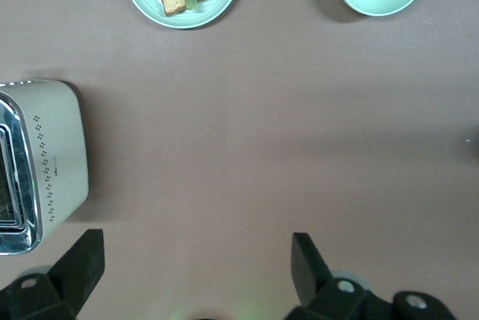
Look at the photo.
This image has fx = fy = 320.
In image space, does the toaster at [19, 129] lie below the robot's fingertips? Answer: no
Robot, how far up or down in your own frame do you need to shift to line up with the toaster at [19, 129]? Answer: up: 3.8 centimeters
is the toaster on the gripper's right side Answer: no
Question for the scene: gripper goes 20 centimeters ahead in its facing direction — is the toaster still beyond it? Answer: yes
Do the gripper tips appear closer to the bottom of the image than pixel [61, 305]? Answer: no
